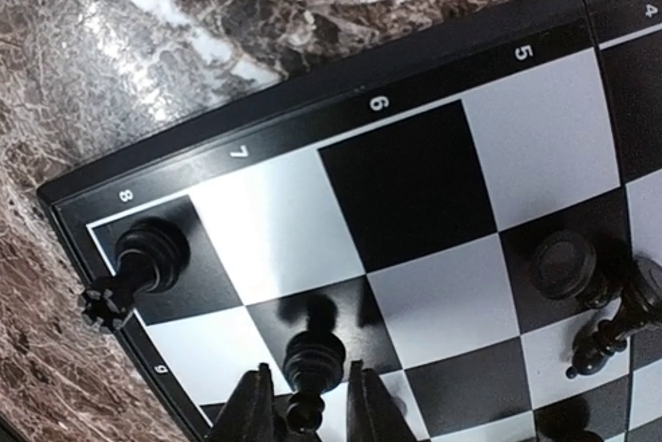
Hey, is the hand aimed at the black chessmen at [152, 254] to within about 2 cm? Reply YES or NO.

NO

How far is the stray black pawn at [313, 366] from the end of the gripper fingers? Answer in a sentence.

That's about 1.0 cm.

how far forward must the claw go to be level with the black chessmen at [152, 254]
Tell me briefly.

1.9 cm or so.

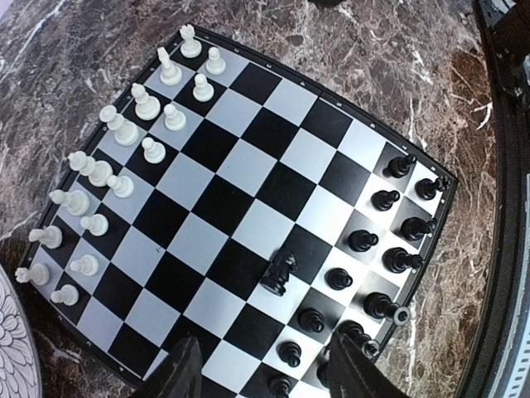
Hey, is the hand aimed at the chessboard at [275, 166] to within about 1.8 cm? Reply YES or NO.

NO

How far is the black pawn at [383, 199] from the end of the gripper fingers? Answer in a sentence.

That's about 14.1 cm.

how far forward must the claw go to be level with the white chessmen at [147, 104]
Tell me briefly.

14.3 cm or so.

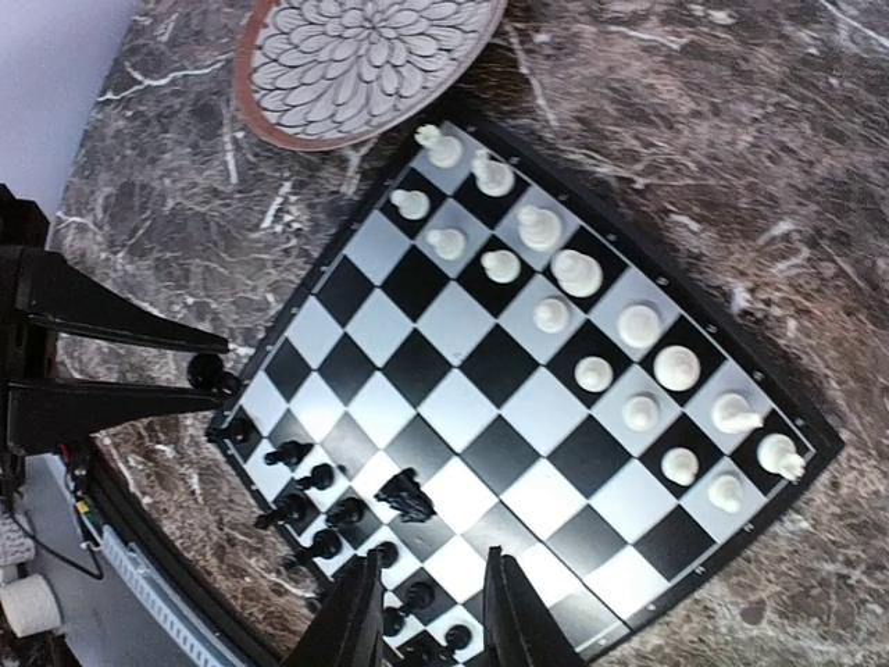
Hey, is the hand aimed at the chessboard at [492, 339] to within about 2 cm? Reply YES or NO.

NO

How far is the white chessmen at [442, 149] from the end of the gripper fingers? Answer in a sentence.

That's about 21.0 cm.

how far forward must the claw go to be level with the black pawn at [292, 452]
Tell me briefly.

15.8 cm or so.

